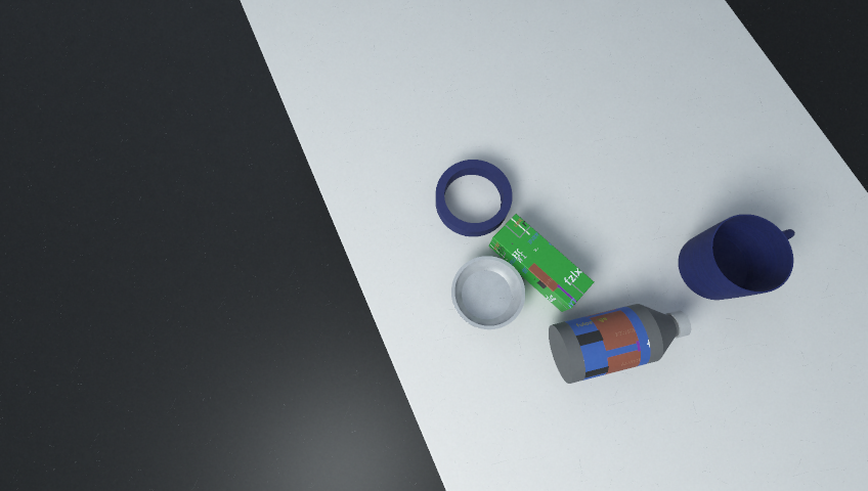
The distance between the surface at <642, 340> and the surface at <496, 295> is 7 inches.
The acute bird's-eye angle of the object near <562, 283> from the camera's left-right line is 44 degrees.
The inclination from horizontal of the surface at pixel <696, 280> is 87 degrees.
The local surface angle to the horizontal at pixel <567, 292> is 0 degrees.
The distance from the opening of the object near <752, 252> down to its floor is 3 inches.
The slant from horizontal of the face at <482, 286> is 0 degrees.
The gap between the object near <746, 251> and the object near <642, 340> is 2 inches.
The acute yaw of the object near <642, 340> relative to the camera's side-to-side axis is 14 degrees.
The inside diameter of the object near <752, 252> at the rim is 3 inches.
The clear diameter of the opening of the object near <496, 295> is 3 inches.
